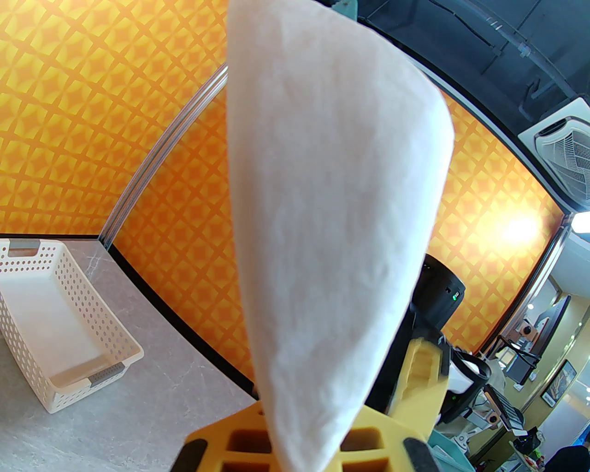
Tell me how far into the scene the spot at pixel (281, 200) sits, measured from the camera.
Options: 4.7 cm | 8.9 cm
4.7 cm
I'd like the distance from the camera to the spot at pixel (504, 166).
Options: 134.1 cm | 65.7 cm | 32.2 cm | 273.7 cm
65.7 cm
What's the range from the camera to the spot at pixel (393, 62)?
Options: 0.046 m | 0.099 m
0.046 m
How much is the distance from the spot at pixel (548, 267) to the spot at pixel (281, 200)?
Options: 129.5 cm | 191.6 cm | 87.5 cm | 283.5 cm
87.5 cm
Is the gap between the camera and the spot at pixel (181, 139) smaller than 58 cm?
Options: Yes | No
No
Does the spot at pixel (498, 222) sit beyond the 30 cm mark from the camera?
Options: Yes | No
Yes
